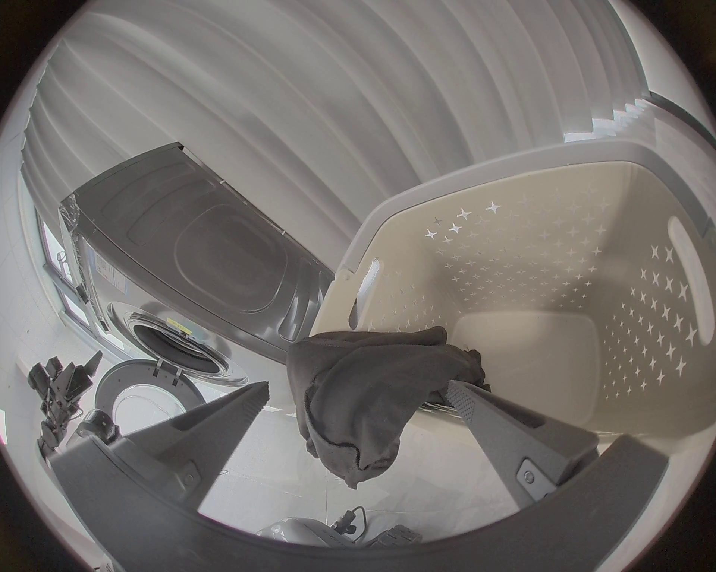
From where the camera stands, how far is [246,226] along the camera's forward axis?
1.547 ft

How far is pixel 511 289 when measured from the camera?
0.312m

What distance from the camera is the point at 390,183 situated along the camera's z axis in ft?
1.952

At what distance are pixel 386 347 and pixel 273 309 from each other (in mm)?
345

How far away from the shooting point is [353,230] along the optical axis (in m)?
0.692

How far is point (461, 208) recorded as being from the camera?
0.227 m

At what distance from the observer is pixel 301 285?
0.546 meters

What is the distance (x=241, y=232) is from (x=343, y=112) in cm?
43.2

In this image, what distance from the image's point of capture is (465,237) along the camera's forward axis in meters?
0.265

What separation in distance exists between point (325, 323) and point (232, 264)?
0.312 meters

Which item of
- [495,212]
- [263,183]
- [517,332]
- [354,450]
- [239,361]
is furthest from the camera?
[263,183]

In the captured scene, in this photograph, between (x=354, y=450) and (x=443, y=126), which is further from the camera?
(x=443, y=126)

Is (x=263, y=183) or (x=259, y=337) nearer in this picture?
(x=259, y=337)

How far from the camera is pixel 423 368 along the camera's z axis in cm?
14.0

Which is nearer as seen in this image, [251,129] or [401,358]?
[401,358]

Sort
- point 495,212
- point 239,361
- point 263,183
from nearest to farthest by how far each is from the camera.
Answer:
point 495,212 → point 239,361 → point 263,183

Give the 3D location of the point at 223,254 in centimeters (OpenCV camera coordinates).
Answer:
(-30.2, -7.0, 37.7)

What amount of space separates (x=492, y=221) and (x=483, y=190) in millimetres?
50

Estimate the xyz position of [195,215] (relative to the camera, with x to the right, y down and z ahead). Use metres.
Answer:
(-0.374, -0.162, 0.348)

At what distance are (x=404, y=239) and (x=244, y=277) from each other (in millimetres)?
351

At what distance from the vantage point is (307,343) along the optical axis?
0.577 ft

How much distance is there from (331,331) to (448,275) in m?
0.264

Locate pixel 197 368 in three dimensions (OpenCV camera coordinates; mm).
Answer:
(-555, 285, 514)
